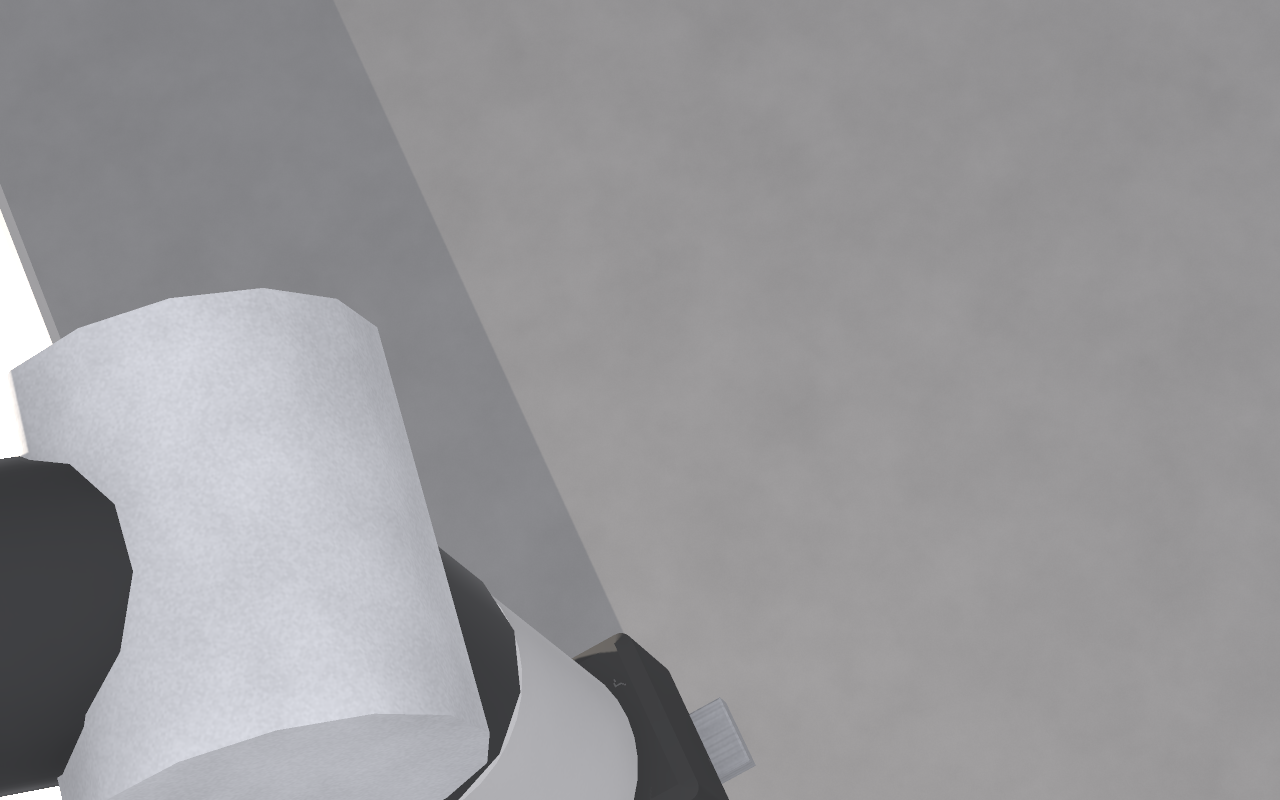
In camera coordinates, the point at <340, 423> has a depth of 50.5 cm.
Of the point at <253, 758> and the point at <559, 640>, the one nearer the lens is the point at <253, 758>.
The point at <427, 270> sits deeper in the scene than the point at <128, 789>, by 142.9 cm.
The camera is separated from the point at <133, 434> by 49.4 cm.
Measured from the camera, the point at <382, 672> is 48.3 cm away.
